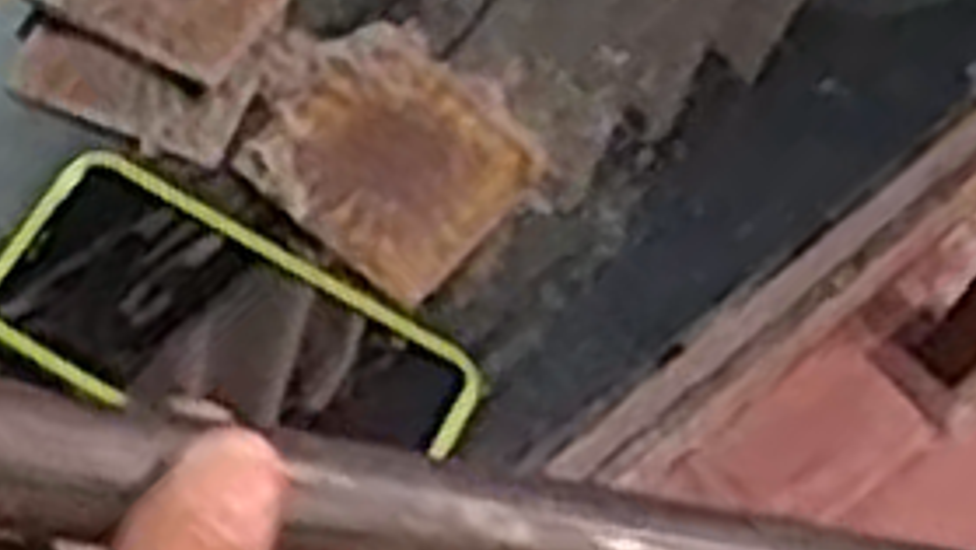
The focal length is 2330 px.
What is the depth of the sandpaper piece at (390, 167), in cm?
81.3
